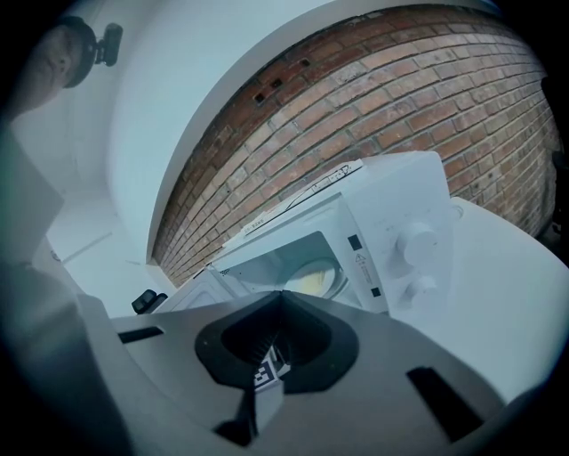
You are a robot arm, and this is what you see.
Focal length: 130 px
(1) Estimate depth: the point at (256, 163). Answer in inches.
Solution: Approximately 18.2 inches.
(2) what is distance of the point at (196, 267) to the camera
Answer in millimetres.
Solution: Approximately 993 millimetres.
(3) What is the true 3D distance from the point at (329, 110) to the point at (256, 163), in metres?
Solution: Approximately 0.302 metres.
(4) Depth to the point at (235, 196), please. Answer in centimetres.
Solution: Approximately 55.6 centimetres.
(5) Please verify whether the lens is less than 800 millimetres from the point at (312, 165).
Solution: Yes.
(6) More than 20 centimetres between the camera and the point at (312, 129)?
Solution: Yes.
